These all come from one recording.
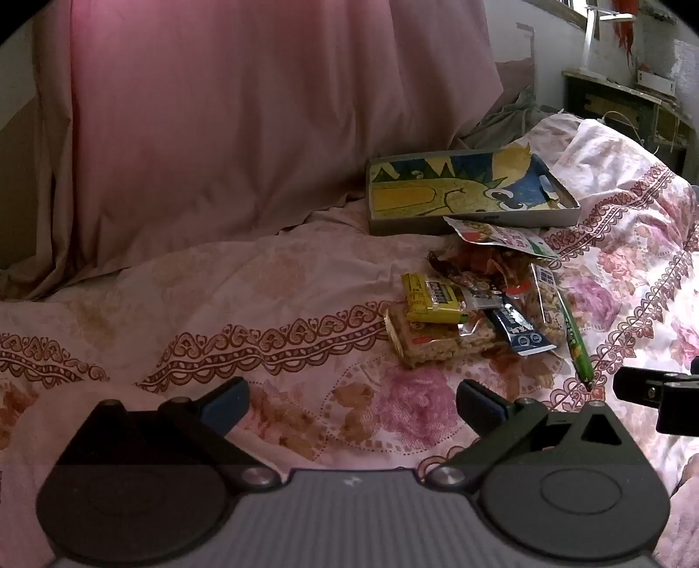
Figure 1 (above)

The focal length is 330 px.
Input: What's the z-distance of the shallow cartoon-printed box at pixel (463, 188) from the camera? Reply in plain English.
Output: That's 0.557 m.
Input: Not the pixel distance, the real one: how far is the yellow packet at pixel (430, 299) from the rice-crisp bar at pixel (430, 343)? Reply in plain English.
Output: I'd say 0.046 m.
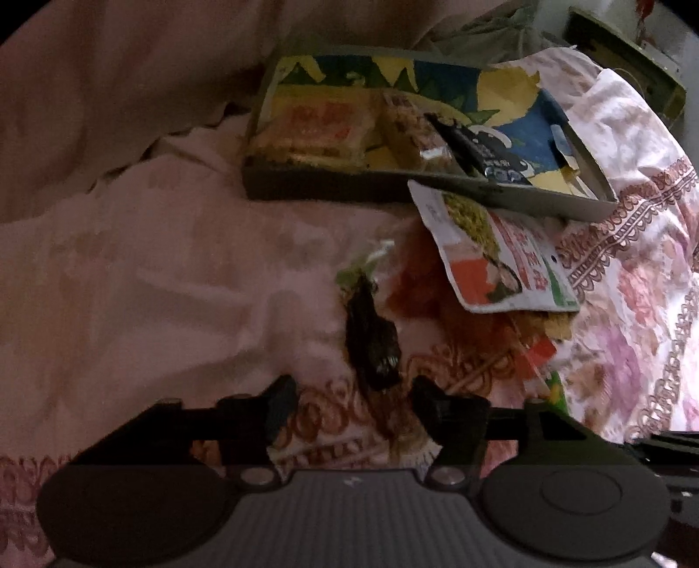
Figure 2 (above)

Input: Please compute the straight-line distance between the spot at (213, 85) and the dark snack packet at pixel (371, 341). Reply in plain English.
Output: Around 0.320 m.
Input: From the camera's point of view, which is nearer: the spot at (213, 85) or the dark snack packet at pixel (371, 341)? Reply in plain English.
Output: The dark snack packet at pixel (371, 341) is in front.
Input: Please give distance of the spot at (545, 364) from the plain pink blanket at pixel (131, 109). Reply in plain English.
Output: Roughly 0.436 m in a straight line.
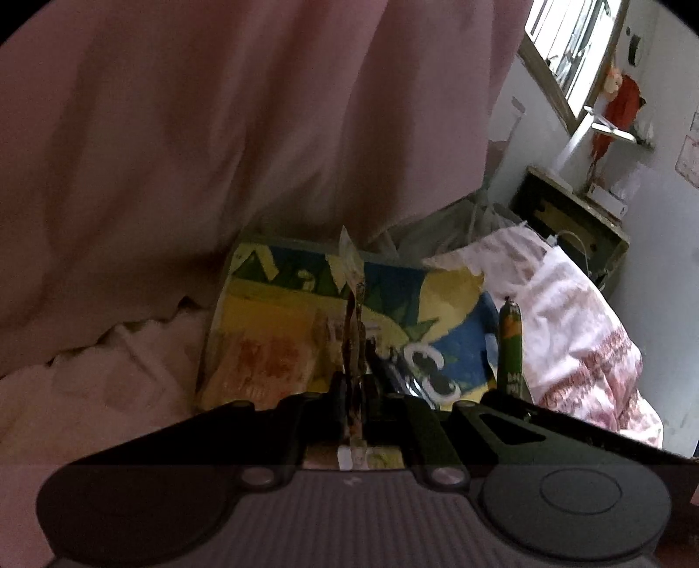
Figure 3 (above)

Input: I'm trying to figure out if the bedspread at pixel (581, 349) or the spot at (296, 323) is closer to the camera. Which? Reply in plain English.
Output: The spot at (296, 323).
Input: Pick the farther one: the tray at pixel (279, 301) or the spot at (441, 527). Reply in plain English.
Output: The tray at pixel (279, 301) is more distant.
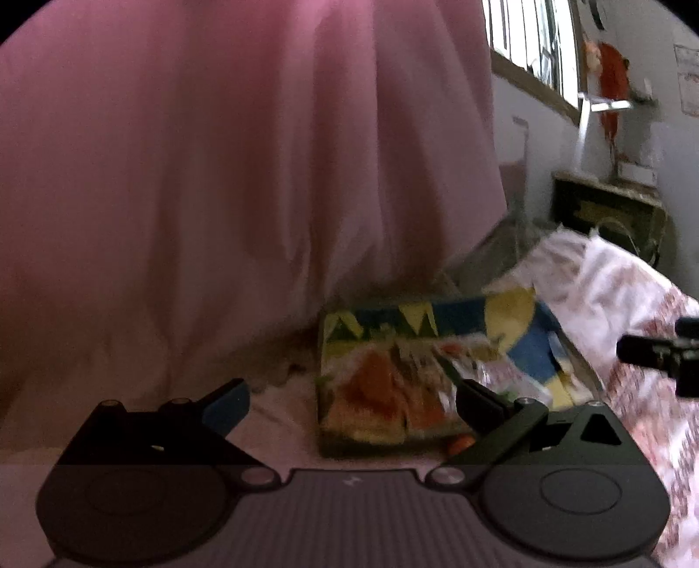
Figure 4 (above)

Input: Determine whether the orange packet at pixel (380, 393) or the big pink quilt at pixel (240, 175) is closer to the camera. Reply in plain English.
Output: It's the orange packet.
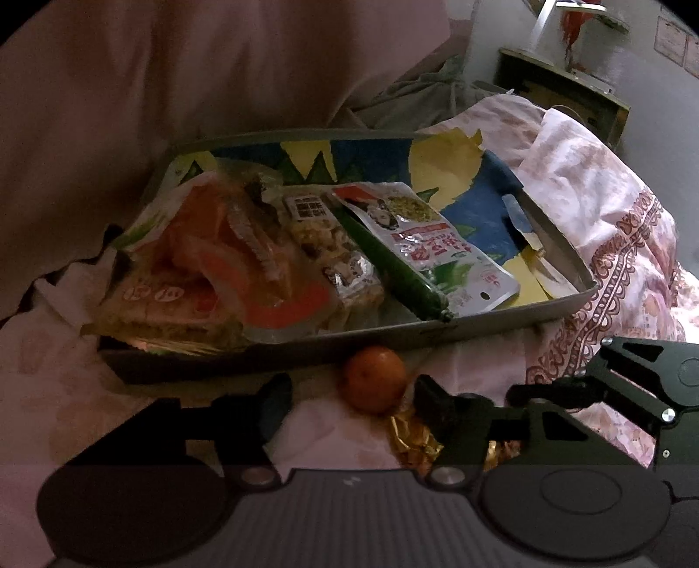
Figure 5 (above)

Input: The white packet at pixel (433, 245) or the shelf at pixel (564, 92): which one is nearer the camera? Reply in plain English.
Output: The closer one is the white packet.
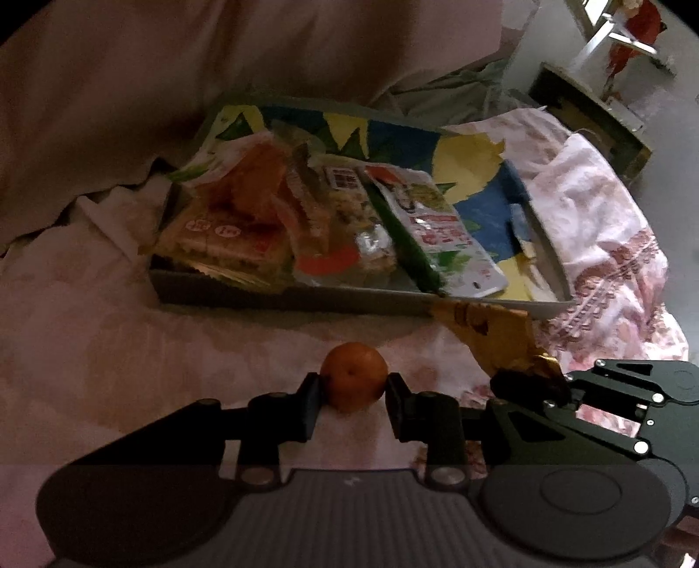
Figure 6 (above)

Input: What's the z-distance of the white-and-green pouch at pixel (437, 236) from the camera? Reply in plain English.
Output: Depth: 0.266 m.
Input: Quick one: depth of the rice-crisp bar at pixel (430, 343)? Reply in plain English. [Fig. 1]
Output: I'd say 0.295 m.
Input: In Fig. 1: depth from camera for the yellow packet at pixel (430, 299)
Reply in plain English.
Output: The depth is 0.315 m.
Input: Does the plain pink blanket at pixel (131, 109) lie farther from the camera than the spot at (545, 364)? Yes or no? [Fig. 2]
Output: yes
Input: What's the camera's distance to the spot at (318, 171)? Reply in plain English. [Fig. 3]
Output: It's 0.351 m away.
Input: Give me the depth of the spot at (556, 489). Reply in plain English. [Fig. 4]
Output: About 0.047 m from the camera.
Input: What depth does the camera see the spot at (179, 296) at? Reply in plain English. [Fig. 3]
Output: About 0.311 m.
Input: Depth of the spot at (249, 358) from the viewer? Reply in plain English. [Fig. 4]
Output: Estimated at 0.413 m.
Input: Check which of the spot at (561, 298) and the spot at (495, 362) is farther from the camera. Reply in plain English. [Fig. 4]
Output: I'd go with the spot at (561, 298).
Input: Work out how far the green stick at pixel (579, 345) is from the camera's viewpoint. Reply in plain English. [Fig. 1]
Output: It's 0.293 m away.
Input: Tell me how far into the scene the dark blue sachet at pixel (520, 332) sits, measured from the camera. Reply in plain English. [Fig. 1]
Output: I'd say 0.287 m.
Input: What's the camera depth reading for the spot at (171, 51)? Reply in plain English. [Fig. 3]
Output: Depth: 0.197 m.
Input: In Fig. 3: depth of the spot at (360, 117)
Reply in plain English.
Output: It's 0.329 m away.
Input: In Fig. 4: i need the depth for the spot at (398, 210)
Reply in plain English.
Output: It's about 0.461 m away.
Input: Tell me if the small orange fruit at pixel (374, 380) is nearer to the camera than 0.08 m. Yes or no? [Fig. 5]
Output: no
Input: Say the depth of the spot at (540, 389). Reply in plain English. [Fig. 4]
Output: Somewhere near 0.362 m.
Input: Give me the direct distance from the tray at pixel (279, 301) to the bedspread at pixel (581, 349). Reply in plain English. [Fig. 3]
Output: Around 0.502 m, point to point.
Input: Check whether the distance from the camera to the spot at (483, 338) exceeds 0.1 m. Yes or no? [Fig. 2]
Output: yes
